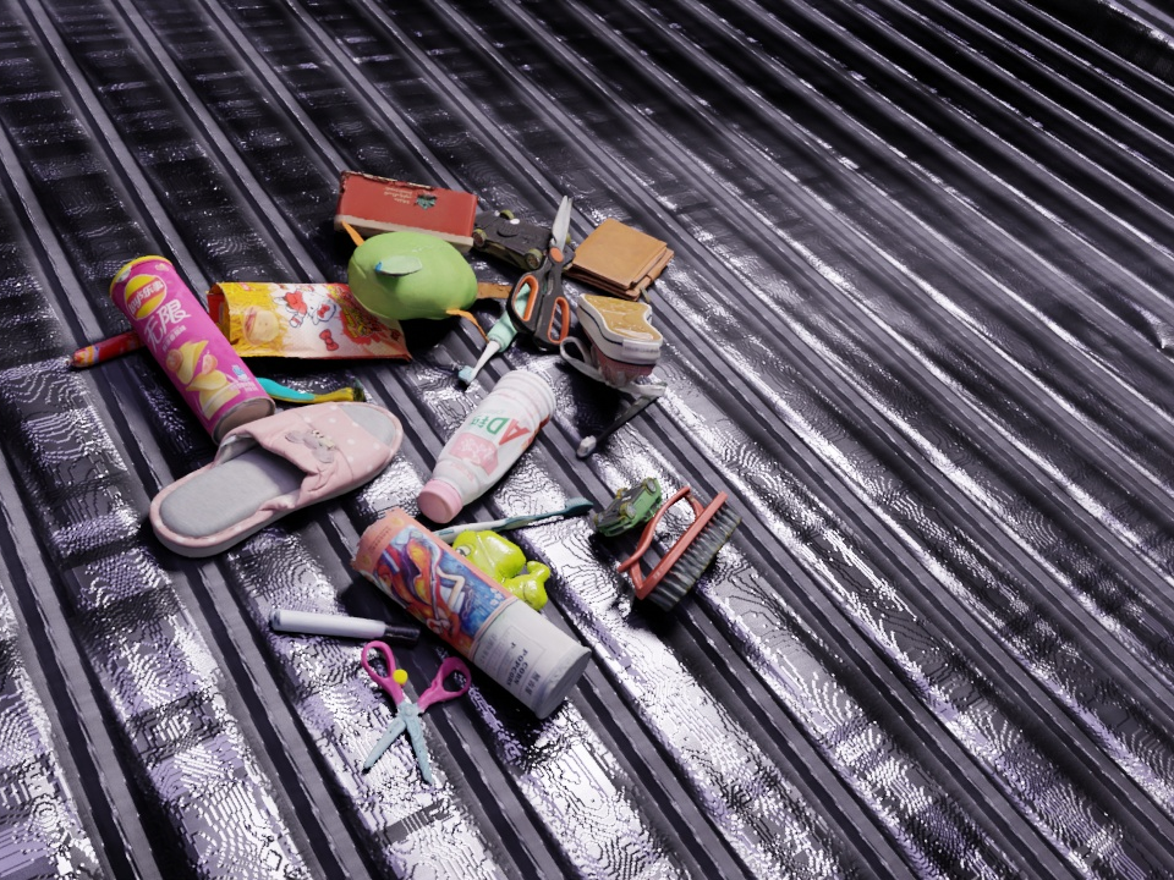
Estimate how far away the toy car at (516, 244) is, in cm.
140.9
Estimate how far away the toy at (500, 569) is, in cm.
102.4
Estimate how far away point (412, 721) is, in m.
0.912
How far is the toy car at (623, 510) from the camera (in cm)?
110.9
